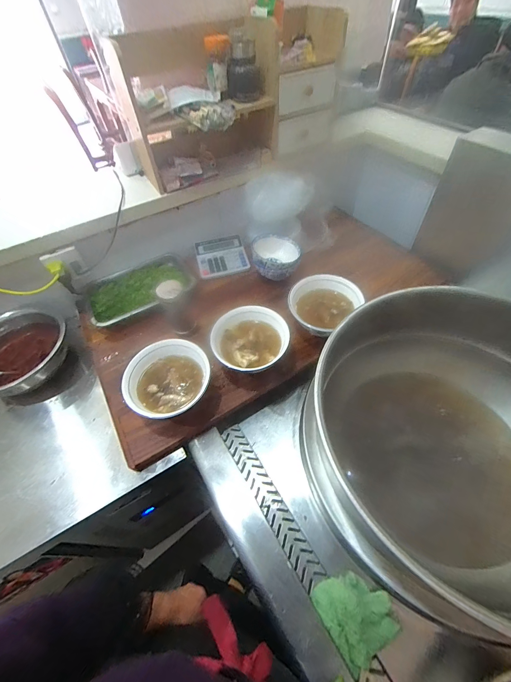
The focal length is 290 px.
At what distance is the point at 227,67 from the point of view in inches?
29.22

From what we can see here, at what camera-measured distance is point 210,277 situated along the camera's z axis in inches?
34.40

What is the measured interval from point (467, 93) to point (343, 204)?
0.990 m

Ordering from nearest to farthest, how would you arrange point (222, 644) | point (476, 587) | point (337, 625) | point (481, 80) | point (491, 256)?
point (222, 644), point (337, 625), point (476, 587), point (491, 256), point (481, 80)

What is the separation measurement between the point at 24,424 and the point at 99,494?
0.949ft

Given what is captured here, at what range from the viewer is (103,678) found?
0.706 feet

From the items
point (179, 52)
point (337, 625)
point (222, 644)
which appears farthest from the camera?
point (179, 52)

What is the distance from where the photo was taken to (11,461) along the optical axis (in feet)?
2.126

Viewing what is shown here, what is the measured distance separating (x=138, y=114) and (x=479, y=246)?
1.154m

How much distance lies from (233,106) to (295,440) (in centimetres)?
84.3

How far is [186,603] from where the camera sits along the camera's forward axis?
453 millimetres

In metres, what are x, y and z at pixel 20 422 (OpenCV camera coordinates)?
(-0.580, 0.201, 0.707)

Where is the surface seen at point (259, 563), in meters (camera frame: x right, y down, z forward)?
(0.007, 0.400, 0.515)

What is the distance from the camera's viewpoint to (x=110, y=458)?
63.8cm

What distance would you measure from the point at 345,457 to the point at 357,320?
1.134ft

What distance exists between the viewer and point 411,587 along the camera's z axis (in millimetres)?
471

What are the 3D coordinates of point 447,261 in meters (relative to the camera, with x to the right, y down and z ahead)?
(0.745, -0.308, 1.109)

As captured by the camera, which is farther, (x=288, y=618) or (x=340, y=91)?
(x=340, y=91)

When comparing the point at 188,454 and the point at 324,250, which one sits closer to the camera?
the point at 188,454

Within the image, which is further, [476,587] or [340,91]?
[340,91]

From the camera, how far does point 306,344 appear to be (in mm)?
745

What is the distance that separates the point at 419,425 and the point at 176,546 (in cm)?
95.8

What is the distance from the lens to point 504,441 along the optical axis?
0.680 metres
